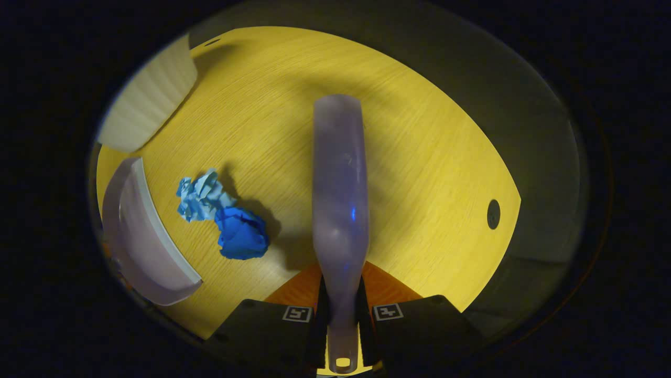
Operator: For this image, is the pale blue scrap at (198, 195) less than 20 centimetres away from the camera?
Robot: Yes.
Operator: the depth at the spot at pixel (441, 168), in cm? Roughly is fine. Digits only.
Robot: 17
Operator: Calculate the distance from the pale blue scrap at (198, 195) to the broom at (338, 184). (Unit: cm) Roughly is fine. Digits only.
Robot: 11
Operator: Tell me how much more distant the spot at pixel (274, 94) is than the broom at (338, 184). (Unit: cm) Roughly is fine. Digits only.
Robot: 3
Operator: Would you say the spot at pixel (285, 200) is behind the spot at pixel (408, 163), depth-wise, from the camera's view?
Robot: No.
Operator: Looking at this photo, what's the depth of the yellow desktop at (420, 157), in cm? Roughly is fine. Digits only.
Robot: 16
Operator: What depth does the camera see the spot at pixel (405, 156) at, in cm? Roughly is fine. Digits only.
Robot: 16
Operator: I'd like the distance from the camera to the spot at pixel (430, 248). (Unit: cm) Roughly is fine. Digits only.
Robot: 16
